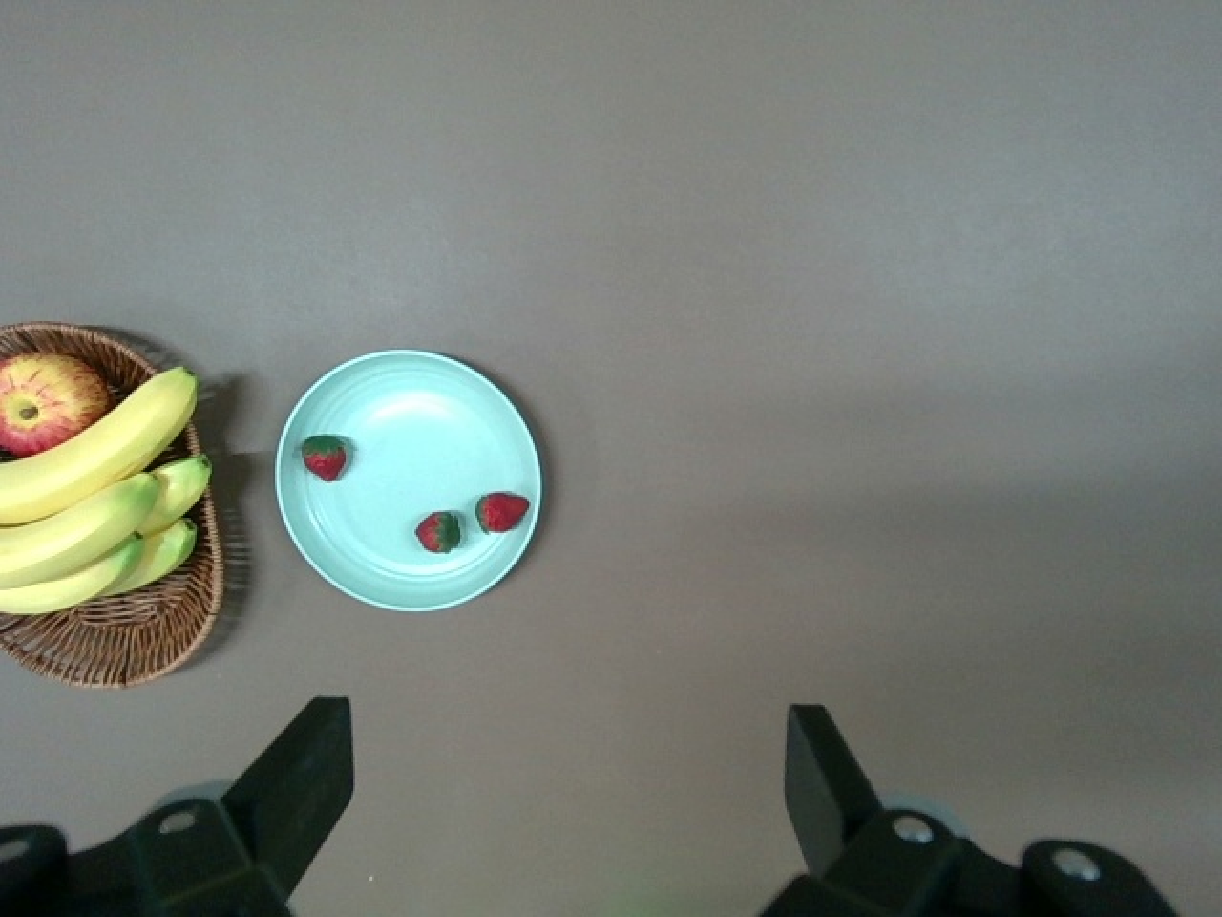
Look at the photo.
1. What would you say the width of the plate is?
about 201mm
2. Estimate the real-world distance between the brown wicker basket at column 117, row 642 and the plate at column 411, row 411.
about 303mm
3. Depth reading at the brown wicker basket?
about 584mm
